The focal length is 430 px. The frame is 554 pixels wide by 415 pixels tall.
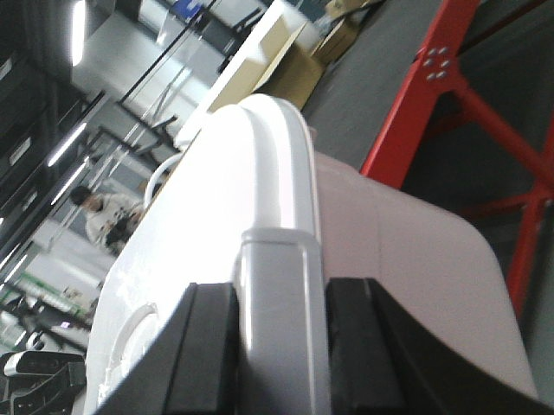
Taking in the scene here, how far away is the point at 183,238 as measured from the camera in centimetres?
18.7

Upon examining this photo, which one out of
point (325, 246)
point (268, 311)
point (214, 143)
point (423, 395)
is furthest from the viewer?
point (214, 143)

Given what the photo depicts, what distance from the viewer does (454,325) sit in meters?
0.194

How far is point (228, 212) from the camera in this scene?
136 millimetres

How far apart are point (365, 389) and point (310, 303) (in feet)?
0.100

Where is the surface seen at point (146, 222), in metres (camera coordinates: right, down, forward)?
(-0.082, 0.019, 0.268)

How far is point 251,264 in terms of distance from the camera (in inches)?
4.08

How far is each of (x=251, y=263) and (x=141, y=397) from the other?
0.041m

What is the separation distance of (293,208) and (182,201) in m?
0.116

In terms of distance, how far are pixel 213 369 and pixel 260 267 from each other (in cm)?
3.2

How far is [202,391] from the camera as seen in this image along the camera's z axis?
0.231 ft

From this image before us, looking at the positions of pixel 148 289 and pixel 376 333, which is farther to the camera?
pixel 148 289

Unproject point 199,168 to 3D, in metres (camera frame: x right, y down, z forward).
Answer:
(-0.037, -0.012, 0.203)

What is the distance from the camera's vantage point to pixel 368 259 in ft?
0.497

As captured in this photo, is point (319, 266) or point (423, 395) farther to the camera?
point (319, 266)

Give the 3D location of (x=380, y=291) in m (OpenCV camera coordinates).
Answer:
(0.023, 0.023, 0.099)

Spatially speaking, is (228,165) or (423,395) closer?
(423,395)

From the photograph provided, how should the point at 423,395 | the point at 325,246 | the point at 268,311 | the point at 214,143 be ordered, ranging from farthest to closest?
the point at 214,143, the point at 325,246, the point at 268,311, the point at 423,395

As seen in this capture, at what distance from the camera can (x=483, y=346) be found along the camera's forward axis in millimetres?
201

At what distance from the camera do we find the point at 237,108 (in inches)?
7.03

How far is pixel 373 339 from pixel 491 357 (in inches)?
5.96

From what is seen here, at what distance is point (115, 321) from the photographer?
0.810 ft

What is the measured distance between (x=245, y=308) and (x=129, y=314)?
0.503ft
